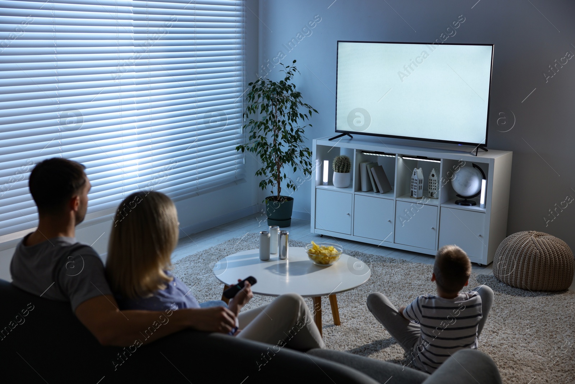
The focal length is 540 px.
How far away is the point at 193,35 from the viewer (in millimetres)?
4535

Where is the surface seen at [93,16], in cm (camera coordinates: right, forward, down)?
(-131, 366, -119)

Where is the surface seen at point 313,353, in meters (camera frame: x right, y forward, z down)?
(0.09, 1.93, 0.58)

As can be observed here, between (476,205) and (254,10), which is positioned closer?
(476,205)

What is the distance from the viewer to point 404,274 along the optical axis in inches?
149

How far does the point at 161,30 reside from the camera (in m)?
4.21

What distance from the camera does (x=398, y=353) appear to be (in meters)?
2.66

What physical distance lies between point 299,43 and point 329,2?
457 millimetres

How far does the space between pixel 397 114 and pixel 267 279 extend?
2097 millimetres

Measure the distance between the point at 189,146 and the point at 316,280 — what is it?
2.29 metres

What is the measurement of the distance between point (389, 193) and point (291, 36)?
69.7 inches

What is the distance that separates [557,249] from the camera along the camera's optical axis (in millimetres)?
3480

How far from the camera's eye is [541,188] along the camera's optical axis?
404 centimetres

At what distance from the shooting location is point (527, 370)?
252 centimetres

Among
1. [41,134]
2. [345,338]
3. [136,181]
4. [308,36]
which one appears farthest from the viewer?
[308,36]

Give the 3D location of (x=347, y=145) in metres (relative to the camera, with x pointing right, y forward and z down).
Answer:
(0.49, 4.40, -0.38)

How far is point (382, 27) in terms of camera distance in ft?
14.8

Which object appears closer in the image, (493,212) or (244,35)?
(493,212)

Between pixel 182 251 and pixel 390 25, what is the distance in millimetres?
2504

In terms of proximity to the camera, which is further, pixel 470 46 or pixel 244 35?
pixel 244 35

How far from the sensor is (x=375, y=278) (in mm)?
3695

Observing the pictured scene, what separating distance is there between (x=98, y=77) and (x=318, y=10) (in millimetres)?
2090

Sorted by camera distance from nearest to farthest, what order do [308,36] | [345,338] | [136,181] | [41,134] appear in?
1. [345,338]
2. [41,134]
3. [136,181]
4. [308,36]
